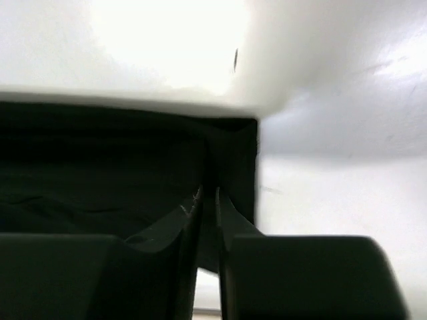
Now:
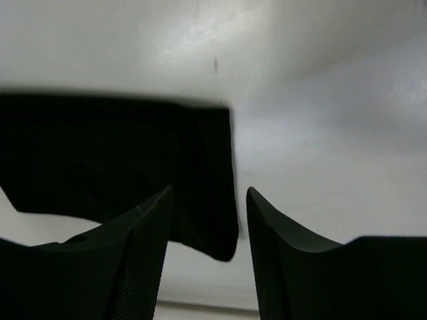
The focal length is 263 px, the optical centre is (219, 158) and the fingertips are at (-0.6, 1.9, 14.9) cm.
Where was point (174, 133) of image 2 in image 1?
[181, 150]
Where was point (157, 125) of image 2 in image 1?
[158, 141]
